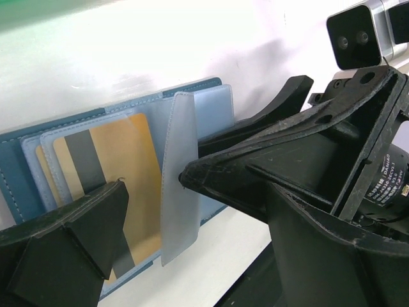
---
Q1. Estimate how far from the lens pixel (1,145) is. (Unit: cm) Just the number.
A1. 12.3

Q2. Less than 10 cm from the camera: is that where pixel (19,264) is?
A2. yes

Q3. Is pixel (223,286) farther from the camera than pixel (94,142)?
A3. yes

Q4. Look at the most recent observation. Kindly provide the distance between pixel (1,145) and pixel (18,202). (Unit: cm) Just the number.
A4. 2.8

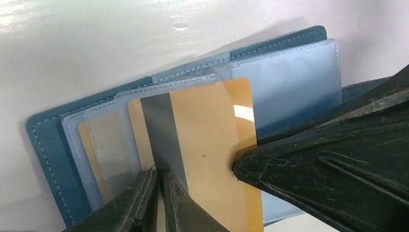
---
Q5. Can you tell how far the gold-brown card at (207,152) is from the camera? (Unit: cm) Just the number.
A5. 15.1

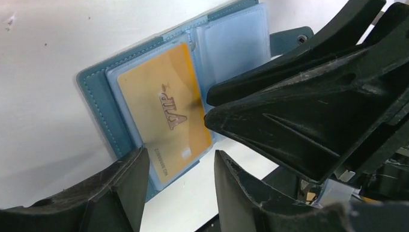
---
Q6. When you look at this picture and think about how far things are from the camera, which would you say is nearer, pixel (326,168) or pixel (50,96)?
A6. pixel (50,96)

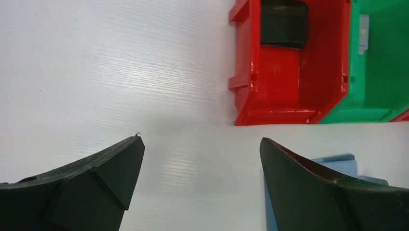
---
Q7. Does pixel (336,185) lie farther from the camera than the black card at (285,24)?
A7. no

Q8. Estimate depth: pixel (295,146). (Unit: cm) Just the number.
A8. 31.5

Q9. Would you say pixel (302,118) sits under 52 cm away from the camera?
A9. yes

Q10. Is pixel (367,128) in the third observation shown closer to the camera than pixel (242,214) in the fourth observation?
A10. yes

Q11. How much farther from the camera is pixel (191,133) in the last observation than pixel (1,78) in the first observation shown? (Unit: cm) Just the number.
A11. 15.9

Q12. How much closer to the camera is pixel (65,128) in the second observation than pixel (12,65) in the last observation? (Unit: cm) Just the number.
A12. 10.5

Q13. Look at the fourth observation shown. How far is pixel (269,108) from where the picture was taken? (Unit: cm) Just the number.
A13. 25.5

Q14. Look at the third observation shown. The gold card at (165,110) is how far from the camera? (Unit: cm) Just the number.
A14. 17.2

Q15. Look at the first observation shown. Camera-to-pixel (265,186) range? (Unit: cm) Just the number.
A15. 14.7

